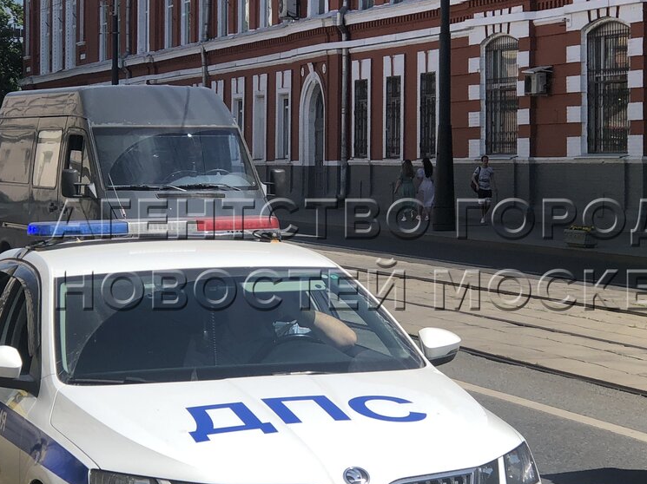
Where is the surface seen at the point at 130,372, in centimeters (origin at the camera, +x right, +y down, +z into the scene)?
(-71, 48, 587)

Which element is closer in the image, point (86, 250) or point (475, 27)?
point (86, 250)

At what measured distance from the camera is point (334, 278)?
662 centimetres

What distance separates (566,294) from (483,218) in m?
15.8

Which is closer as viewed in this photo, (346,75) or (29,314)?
(29,314)

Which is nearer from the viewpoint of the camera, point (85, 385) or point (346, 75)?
point (85, 385)

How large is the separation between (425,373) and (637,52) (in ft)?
83.7

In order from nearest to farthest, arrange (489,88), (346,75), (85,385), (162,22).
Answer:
(85,385) → (489,88) → (346,75) → (162,22)

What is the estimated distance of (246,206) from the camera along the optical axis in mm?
15937

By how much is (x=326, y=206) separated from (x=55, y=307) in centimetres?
3780

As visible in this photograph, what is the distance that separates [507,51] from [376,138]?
7.32m

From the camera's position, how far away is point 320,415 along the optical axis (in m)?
5.37

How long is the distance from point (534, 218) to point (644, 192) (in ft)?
13.0

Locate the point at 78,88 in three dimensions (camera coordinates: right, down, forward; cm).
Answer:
(-262, -164, 1713)

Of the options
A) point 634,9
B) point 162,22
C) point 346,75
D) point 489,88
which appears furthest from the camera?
point 162,22

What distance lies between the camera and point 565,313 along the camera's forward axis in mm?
17148

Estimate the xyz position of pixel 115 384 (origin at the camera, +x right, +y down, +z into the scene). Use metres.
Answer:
(-0.75, 0.51, 5.75)

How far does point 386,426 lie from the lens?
5321mm

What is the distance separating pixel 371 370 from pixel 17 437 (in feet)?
4.39

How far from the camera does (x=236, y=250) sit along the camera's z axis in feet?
22.0

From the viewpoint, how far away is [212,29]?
5505cm

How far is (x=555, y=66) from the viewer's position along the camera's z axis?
33597 millimetres

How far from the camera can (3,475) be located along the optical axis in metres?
5.82
